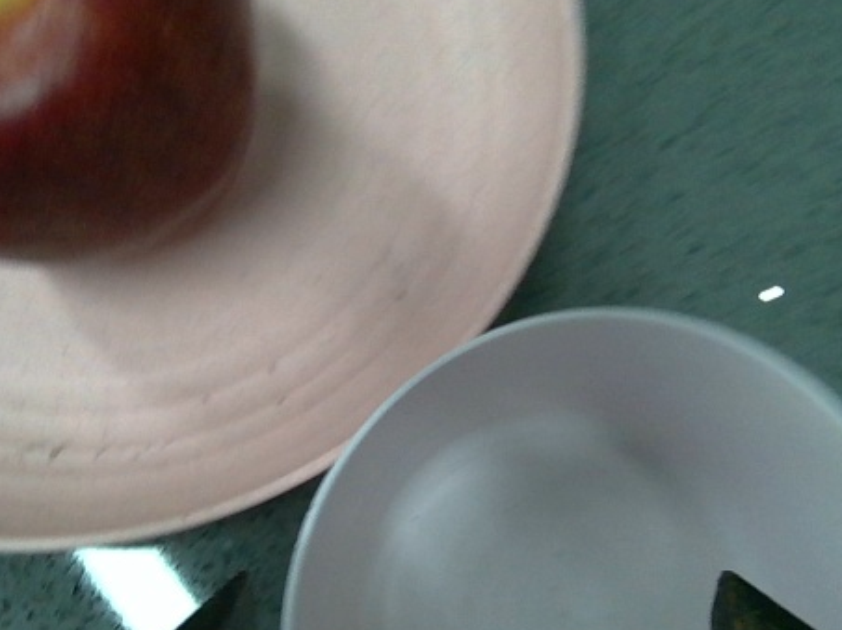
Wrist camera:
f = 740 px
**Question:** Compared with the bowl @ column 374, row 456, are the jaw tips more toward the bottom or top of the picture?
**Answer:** bottom

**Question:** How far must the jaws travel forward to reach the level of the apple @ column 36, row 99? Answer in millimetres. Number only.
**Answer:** 47

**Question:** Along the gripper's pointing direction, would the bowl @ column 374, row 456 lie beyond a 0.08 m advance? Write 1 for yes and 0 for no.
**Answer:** 0

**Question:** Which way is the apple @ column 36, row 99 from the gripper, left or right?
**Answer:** left

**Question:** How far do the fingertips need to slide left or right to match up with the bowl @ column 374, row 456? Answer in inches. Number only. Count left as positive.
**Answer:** +0.6

